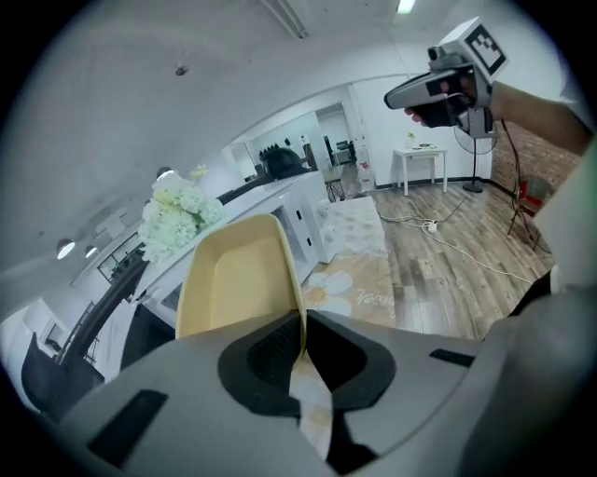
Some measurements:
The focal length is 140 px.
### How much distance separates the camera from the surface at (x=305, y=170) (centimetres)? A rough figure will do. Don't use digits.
Seventy-two centimetres

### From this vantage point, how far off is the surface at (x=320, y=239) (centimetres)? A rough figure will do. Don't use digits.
Thirty-eight centimetres

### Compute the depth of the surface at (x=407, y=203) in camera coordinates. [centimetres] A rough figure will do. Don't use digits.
One hundred ninety-nine centimetres

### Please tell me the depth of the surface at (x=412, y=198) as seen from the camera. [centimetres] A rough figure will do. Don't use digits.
Two hundred three centimetres

